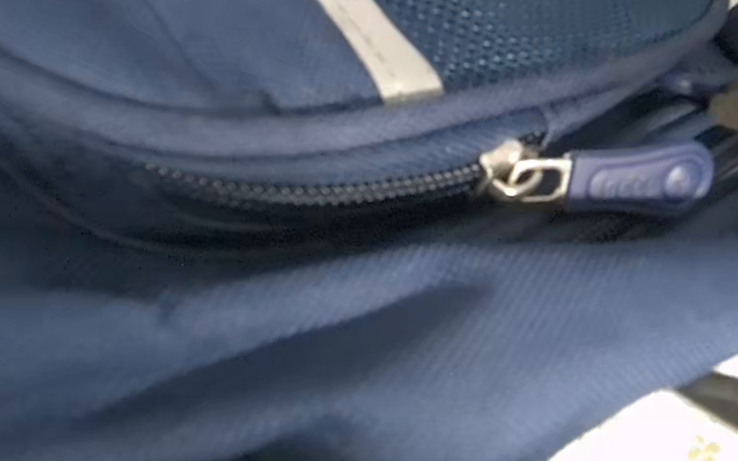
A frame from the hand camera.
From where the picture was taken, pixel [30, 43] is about 82 mm away.
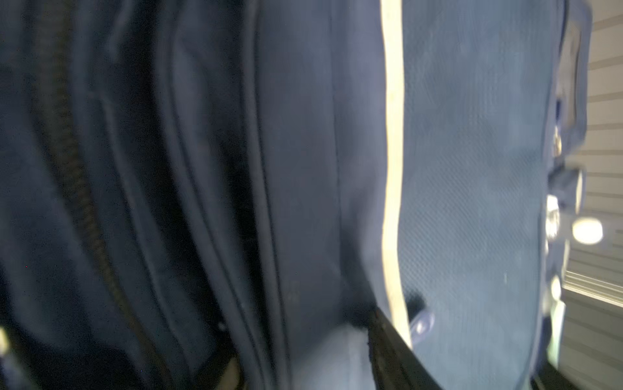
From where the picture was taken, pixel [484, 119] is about 100 mm away.
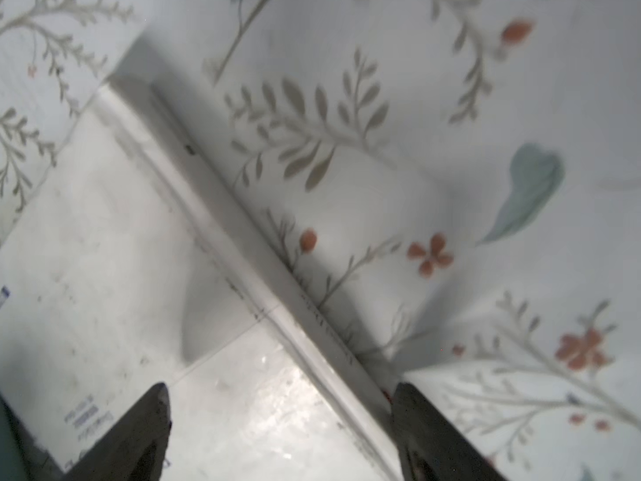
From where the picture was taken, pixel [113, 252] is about 96 mm away.
